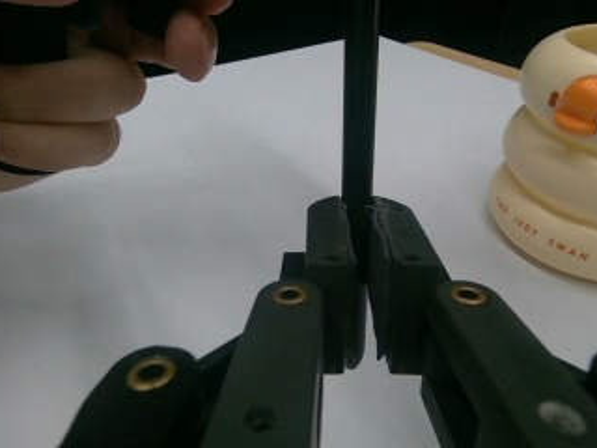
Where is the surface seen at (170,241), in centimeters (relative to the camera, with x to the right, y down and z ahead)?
(-6.9, 1.0, 22.6)

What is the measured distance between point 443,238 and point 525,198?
0.152ft

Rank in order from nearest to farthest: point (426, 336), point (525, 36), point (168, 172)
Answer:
point (426, 336)
point (168, 172)
point (525, 36)

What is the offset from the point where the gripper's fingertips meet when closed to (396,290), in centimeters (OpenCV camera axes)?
(0.2, 0.5, -4.0)

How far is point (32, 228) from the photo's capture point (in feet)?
0.781

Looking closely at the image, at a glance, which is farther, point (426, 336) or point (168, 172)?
point (168, 172)

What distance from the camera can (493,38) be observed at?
1272 mm

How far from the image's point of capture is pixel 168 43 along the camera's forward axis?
12.7 cm

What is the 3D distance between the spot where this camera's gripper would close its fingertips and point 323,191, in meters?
0.150

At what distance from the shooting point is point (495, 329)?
5.9 cm

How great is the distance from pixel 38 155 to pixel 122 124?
0.742ft

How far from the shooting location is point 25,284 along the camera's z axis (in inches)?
8.00

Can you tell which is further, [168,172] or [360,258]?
[168,172]

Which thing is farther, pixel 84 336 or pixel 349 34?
pixel 84 336

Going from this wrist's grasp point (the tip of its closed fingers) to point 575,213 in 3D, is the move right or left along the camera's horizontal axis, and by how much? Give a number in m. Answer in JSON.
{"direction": "right", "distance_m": 0.105}

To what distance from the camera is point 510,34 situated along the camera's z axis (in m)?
1.275

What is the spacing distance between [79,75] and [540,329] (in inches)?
7.86

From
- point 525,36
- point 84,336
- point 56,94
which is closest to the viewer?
point 56,94

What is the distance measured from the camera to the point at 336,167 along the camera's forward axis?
0.928 ft

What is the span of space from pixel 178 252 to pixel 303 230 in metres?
0.068

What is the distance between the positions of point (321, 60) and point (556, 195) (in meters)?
0.359

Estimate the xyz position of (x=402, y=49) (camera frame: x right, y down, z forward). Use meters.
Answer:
(0.132, -0.221, 0.504)

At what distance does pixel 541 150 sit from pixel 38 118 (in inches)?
7.66

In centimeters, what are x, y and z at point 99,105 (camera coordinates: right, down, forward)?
(-6.5, -3.9, 13.8)

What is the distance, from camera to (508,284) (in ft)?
0.620

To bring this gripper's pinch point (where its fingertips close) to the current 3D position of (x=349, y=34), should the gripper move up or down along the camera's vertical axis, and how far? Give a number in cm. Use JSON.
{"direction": "up", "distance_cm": 4.4}

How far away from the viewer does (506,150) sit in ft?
0.640
